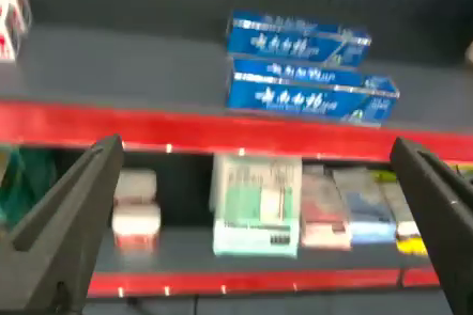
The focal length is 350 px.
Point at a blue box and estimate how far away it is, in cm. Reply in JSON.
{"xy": [277, 37], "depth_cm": 42.2}
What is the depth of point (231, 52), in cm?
42.9
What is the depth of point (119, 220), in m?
0.61
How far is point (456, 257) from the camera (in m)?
0.09
